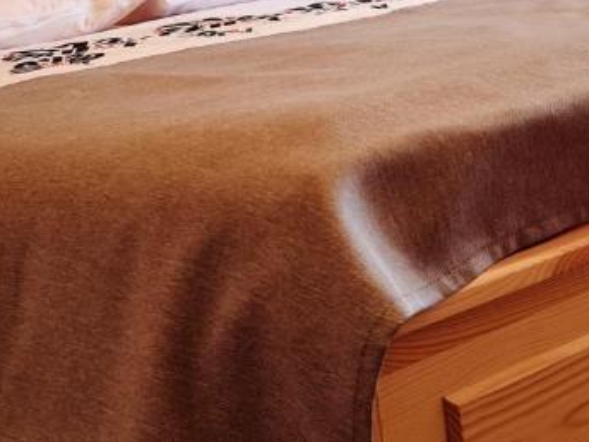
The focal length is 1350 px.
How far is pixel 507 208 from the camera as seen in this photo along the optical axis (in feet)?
3.45

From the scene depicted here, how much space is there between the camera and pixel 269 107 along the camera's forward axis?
121cm

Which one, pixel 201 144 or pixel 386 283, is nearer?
pixel 386 283

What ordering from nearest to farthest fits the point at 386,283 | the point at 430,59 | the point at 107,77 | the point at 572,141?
1. the point at 386,283
2. the point at 572,141
3. the point at 430,59
4. the point at 107,77

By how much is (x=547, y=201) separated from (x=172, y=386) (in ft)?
1.09

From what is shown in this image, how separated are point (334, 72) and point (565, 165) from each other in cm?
37

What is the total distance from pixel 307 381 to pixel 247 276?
9 centimetres

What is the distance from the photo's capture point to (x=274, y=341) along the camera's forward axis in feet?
3.09

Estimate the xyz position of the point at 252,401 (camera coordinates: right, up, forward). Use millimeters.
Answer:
(-28, -126, 965)

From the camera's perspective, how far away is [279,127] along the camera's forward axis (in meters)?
1.10

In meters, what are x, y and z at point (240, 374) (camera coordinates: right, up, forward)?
(-0.04, -0.11, 0.97)

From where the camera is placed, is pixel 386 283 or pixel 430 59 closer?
pixel 386 283

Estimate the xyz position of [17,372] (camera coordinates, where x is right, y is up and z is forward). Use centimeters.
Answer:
(-24, -13, 120)

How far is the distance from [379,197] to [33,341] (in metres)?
0.36

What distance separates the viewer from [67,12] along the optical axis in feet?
7.87

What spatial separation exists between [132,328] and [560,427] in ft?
1.12

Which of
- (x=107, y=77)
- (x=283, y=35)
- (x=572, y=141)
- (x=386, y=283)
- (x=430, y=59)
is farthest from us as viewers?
(x=283, y=35)

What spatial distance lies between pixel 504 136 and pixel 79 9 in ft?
4.92

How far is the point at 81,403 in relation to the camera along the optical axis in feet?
3.67

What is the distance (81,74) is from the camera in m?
1.75

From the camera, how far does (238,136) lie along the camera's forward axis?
111 centimetres

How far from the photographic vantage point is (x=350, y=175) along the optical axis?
3.19ft
